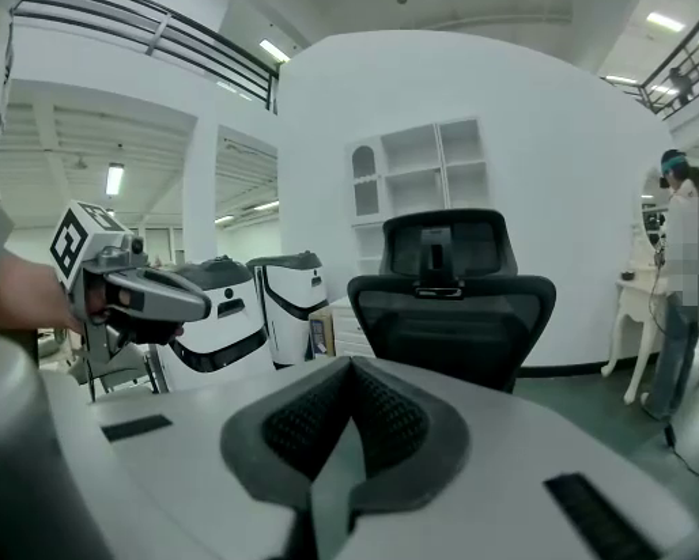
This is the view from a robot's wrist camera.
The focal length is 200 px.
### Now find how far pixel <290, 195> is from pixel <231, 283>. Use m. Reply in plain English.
The distance of pixel <231, 283> from pixel <290, 195> is about 1.41 m.

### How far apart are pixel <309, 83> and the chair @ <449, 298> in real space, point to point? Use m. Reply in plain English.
Pixel <309, 83> and the chair @ <449, 298> are 2.63 m apart.

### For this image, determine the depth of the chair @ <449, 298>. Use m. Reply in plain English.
Relative to the camera, the chair @ <449, 298> sits at a depth of 0.40 m.

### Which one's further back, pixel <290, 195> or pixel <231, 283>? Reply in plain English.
In this photo, of pixel <290, 195> and pixel <231, 283>, the more distant one is pixel <290, 195>.

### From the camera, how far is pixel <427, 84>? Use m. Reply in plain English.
In this image, the depth of pixel <427, 84> is roughly 1.11 m.

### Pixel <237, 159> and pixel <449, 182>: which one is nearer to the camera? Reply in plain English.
Between pixel <237, 159> and pixel <449, 182>, the lens is nearest to pixel <449, 182>.

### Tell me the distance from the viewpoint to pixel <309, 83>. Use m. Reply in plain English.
The distance from the camera to pixel <309, 83> comes out to 1.67 m.

